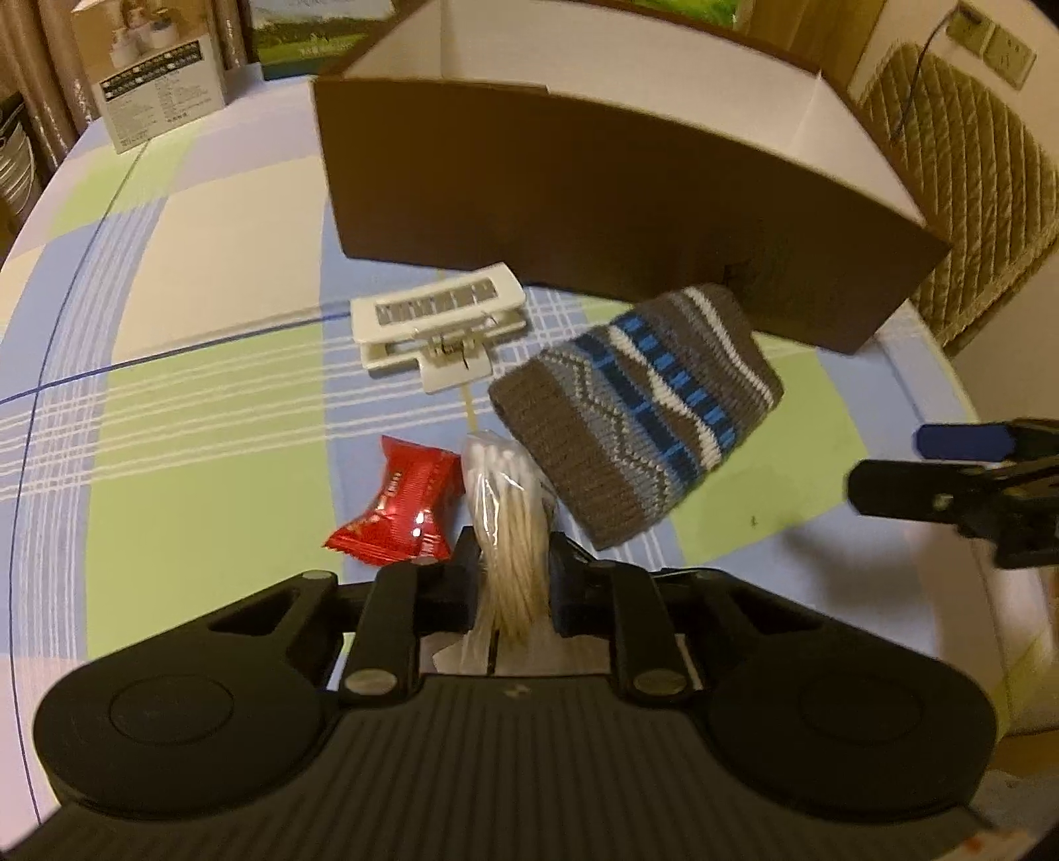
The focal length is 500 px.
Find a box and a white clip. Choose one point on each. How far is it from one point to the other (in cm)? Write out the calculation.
Box: at (171, 85), depth ≈ 30.4 cm
White clip: at (439, 327), depth ≈ 22.6 cm
Gap across the image ≈ 41.3 cm
Depth gap = 30.4 - 22.6 = 7.8 cm
Distance = sqrt(gap across the image^2 + depth gap^2) = sqrt(41.3^2 + 7.8^2) = 42.0 cm
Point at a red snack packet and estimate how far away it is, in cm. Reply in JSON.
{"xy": [406, 524], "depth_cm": 17.4}
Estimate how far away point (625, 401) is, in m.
0.218
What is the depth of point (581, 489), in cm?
19.9
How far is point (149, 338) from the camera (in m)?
0.237
